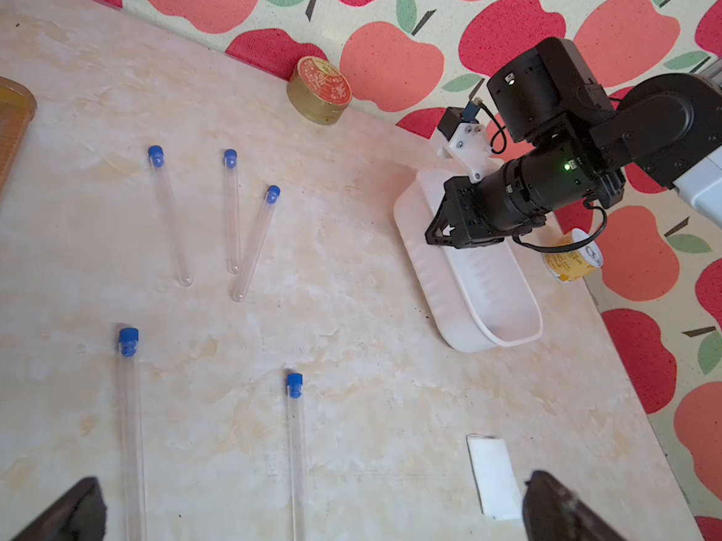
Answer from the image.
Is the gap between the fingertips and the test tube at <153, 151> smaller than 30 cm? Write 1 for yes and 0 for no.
0
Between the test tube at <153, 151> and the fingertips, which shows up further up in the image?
the test tube at <153, 151>
